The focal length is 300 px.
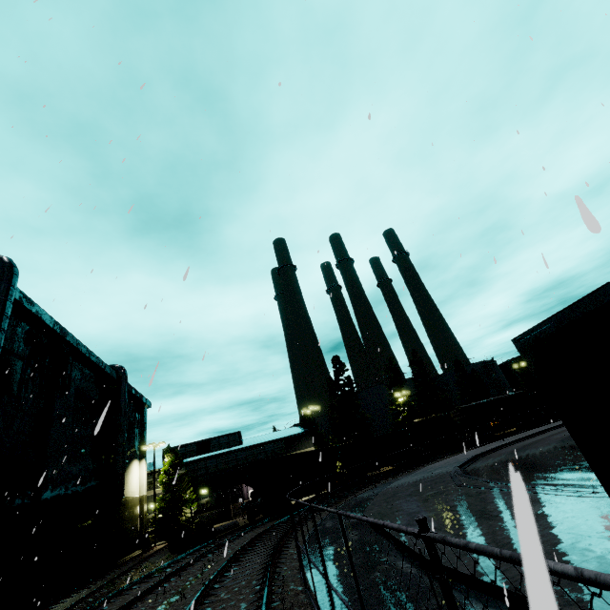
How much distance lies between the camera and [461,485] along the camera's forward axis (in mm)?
15234

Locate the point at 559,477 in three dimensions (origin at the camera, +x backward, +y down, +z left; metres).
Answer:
(-12.58, 7.13, -10.48)

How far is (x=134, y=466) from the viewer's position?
34.5 metres

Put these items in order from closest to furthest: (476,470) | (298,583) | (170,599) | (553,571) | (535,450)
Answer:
(553,571) < (298,583) < (170,599) < (476,470) < (535,450)

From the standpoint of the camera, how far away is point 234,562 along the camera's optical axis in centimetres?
1287

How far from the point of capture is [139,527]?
33.1 meters

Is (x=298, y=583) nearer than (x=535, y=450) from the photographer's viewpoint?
Yes

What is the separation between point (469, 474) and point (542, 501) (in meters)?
12.5

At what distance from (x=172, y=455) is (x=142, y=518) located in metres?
6.61

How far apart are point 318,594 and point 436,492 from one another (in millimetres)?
10533

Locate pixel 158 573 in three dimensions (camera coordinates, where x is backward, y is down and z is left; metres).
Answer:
(-14.94, 13.14, 7.17)

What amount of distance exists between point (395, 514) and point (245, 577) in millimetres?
6609

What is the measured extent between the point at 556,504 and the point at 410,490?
38.5 ft

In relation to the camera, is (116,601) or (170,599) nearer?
(170,599)

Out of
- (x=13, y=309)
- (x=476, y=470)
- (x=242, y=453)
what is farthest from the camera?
(x=242, y=453)

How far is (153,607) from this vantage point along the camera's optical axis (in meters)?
10.2

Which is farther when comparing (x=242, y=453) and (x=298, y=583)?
(x=242, y=453)

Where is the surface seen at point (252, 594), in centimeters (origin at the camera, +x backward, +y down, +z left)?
(-834, 791, 145)

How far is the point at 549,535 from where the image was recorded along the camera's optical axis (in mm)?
6703

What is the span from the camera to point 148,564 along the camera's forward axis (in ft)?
66.4

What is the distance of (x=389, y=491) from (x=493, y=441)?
26.7 meters

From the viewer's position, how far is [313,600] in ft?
22.9

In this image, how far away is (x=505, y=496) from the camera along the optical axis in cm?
1098
